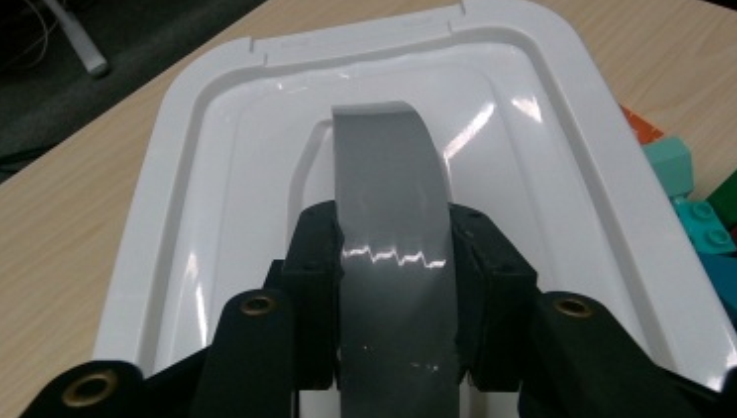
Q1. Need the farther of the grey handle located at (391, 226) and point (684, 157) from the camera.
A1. Point (684, 157).

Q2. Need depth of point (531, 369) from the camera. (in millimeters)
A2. 74 millimetres.

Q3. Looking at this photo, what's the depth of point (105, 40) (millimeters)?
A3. 1570 millimetres.

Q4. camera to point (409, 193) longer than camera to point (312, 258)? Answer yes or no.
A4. Yes.

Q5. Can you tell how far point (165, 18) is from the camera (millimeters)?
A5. 1592 millimetres.

